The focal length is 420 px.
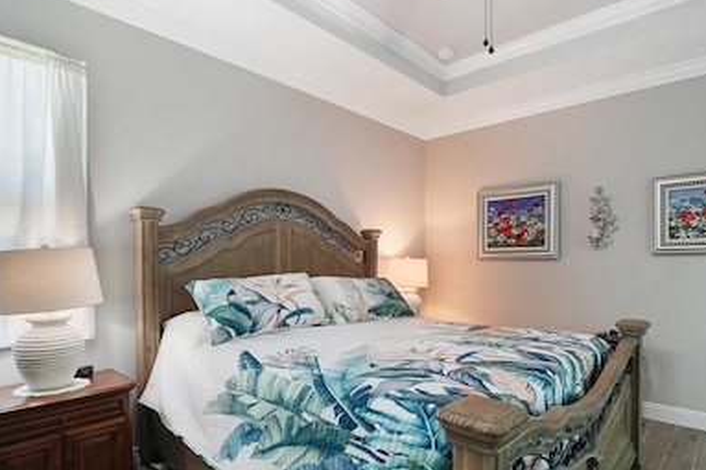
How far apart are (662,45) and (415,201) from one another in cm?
242

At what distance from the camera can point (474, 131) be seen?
14.3ft

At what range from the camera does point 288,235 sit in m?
3.27

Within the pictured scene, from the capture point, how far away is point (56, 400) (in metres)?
1.83

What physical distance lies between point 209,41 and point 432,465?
9.70ft

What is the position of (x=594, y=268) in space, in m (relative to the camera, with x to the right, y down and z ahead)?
(2.06, 0.30, 3.44)

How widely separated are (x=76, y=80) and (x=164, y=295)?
4.04 ft

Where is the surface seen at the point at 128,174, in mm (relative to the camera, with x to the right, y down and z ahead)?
(-1297, -333, 2638)

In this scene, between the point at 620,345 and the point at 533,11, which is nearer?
the point at 620,345

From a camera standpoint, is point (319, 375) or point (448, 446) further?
point (319, 375)

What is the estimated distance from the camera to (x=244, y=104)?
3218 millimetres

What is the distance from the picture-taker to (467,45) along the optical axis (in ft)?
11.2

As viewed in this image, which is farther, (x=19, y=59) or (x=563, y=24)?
(x=563, y=24)

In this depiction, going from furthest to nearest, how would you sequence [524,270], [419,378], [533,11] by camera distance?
[524,270] > [533,11] > [419,378]

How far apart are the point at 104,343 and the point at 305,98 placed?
7.61ft

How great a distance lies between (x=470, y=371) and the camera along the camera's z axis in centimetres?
146

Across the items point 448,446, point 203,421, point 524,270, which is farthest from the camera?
point 524,270

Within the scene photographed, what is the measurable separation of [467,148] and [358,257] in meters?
1.67

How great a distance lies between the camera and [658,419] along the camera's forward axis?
3.01 m

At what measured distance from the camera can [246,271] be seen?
9.88ft

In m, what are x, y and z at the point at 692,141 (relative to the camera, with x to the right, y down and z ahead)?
(2.53, -0.68, 3.06)

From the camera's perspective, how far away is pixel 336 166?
384cm

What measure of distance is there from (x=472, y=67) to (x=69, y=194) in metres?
3.06
